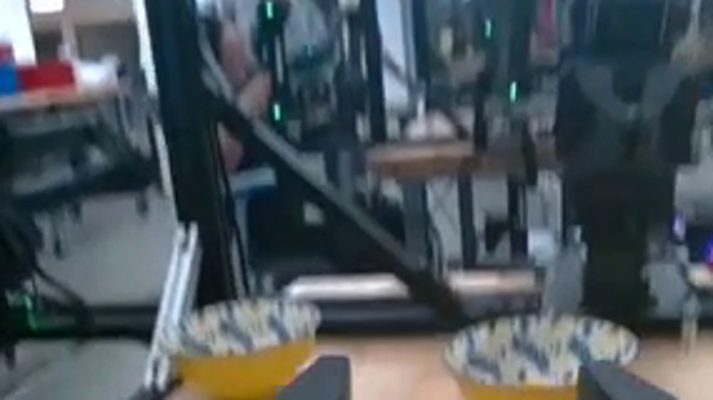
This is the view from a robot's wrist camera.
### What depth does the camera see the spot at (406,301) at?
~75.9 centimetres

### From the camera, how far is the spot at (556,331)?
~54.6 centimetres

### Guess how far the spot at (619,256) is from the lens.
~64.4 centimetres

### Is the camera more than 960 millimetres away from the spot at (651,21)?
no

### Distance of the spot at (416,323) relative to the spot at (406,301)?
~3.5 centimetres

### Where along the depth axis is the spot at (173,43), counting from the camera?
~72.0 centimetres

